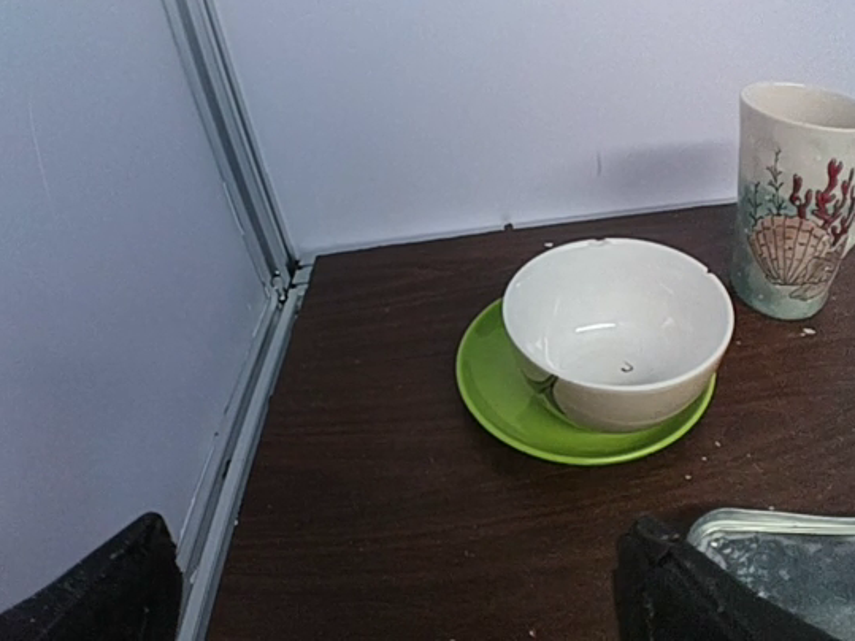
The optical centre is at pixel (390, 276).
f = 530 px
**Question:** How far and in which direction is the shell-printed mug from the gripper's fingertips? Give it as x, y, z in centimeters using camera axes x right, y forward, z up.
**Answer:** (22.7, 12.7, 12.5)

